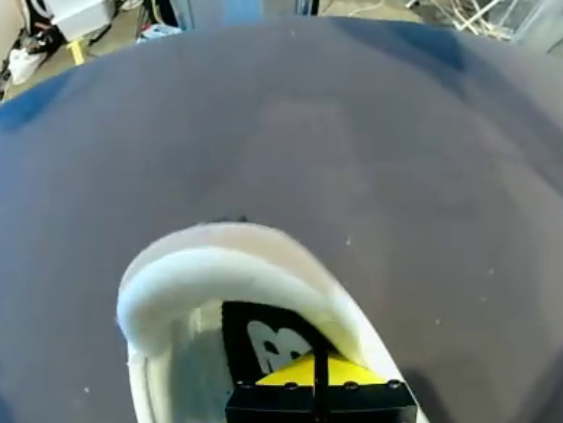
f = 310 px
The camera is separated from the surface at <234, 178> by 0.201 m.
The distance from the surface at <450, 342> to the surface at <179, 179> is 0.207 m.
From where the picture was taken, the surface at <380, 224> is about 0.188 m away.
Between the surface at <450, 342> and the surface at <121, 201>, the one closer to the camera is the surface at <450, 342>.
The camera sees the surface at <462, 176> at a depth of 0.203 m.
The distance of the surface at <121, 201> from the surface at <380, 224> is about 0.177 m.
The distance separating the surface at <462, 176> and the surface at <119, 247> is roughly 0.249 m.
The camera is separated from the surface at <179, 179> by 0.201 m.
